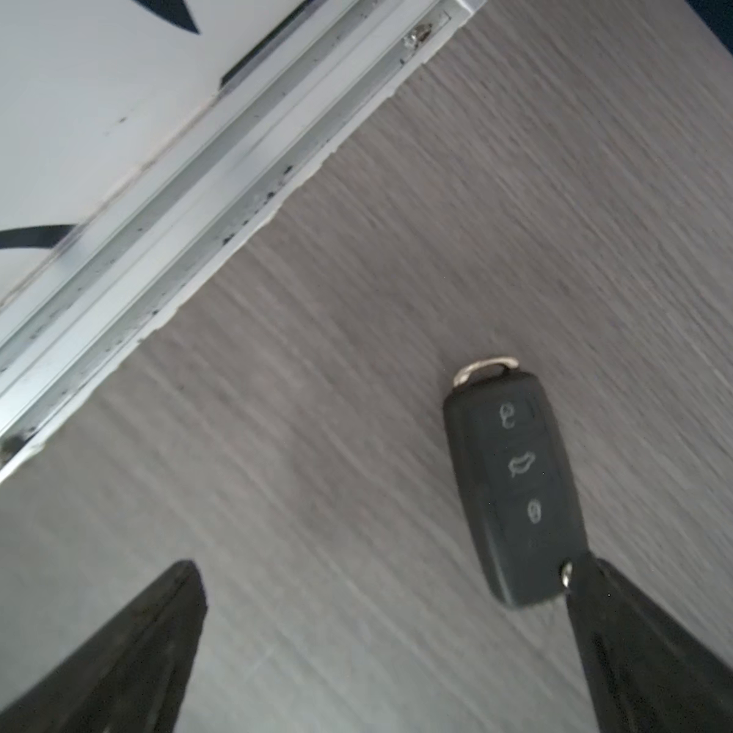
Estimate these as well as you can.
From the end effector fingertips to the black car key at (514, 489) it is 0.05 m.
